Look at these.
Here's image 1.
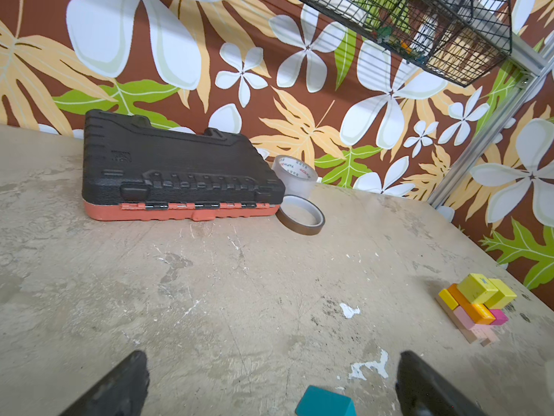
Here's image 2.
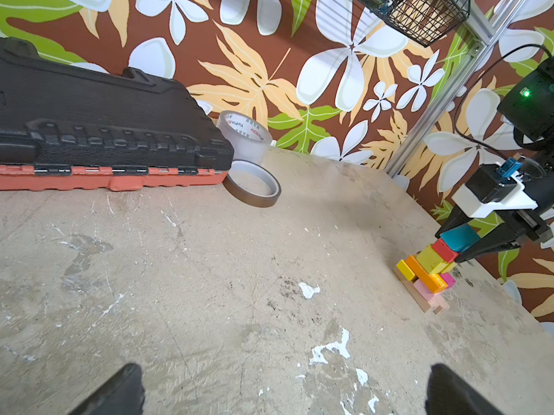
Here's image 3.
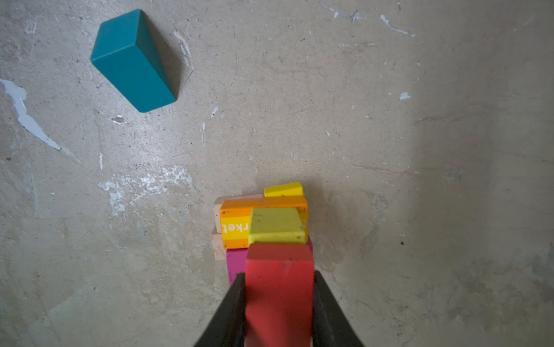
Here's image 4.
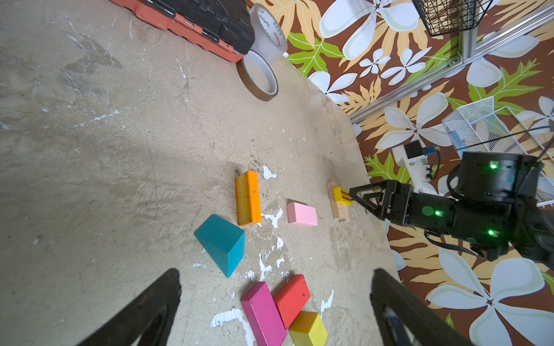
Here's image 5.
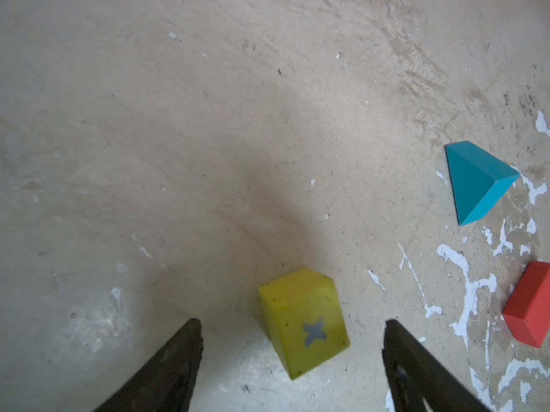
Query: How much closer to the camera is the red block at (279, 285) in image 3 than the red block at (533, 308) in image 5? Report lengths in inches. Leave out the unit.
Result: 3.9
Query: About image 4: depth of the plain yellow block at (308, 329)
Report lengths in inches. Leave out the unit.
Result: 8.8
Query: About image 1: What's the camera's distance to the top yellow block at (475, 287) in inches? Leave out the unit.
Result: 14.1
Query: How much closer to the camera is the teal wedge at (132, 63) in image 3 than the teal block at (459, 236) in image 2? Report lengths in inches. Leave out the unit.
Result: 10.7
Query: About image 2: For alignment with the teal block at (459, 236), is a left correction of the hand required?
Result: No.
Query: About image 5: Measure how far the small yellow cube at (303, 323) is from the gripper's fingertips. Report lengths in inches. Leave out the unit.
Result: 0.3
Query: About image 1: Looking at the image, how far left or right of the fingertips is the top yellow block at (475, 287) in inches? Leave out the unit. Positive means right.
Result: +11.5
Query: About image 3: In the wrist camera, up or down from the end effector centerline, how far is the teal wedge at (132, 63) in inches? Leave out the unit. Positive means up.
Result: +3.5
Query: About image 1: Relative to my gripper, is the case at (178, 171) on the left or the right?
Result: left
